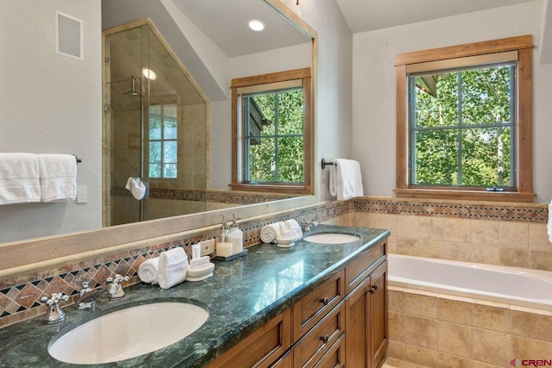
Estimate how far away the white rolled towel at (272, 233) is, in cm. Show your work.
Edges: (260, 240), (282, 222)
Actual size ≈ 15.9 cm
Size in the image = √((282 - 260)² + (240 - 222)²) = 28 px
Focal length ≈ 340 px
Depth = focal length · actual size / size in the image = 340 · 15.9 / 28 = 193.1 cm
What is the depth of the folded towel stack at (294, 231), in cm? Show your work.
Edges: (287, 219), (300, 239)
Actual size ≈ 13.3 cm
Size in the image = √((300 - 287)² + (239 - 219)²) = 24 px
Depth = focal length · actual size / size in the image = 340 · 13.3 / 24 = 188.4 cm
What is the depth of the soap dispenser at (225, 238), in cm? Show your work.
Edges: (224, 215), (224, 257)
Actual size ≈ 19.0 cm
Size in the image = 257 - 215 = 42 px
Depth = focal length · actual size / size in the image = 340 · 19.0 / 42 = 153.8 cm
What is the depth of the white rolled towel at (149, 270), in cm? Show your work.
Edges: (151, 258), (151, 284)
Actual size ≈ 9.2 cm
Size in the image = 284 - 258 = 26 px
Depth = focal length · actual size / size in the image = 340 · 9.2 / 26 = 120.3 cm
